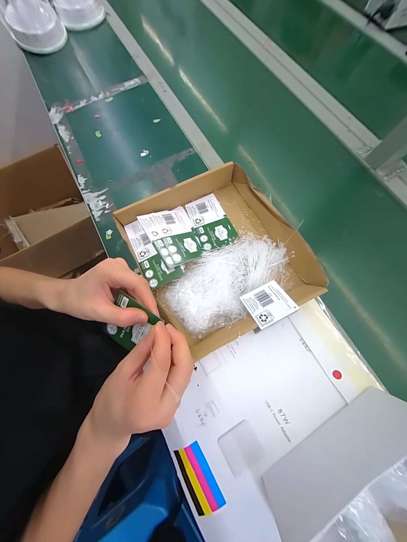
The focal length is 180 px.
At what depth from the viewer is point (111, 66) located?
55.8 centimetres

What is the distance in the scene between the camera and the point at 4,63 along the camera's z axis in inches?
22.29

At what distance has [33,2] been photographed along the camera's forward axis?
517 millimetres

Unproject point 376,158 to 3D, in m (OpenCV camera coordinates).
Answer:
(0.401, -0.262, 0.411)

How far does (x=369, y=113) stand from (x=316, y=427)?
117.2 centimetres

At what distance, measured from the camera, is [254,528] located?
25.3 cm

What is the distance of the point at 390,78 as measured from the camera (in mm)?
636

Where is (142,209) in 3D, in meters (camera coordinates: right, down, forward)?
(-0.125, -0.126, 0.365)

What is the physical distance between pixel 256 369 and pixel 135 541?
58.1 cm

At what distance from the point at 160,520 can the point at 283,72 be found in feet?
4.100

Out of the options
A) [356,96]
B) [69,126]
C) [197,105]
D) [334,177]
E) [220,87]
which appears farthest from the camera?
[197,105]

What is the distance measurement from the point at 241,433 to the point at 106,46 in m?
1.101

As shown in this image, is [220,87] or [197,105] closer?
[220,87]

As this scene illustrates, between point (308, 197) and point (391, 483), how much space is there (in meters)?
0.745

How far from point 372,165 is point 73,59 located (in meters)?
0.919

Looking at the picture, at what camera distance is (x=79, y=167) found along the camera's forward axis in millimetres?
438

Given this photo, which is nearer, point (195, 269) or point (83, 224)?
point (195, 269)

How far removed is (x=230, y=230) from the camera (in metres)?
0.378

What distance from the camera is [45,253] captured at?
0.659 metres

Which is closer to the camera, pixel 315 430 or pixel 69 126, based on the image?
pixel 315 430

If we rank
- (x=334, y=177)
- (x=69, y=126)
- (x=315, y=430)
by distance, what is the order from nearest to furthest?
(x=315, y=430), (x=69, y=126), (x=334, y=177)

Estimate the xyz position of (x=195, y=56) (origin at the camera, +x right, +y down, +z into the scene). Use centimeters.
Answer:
(-4.1, -106.1, 87.4)

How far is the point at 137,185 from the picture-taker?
1.414 feet
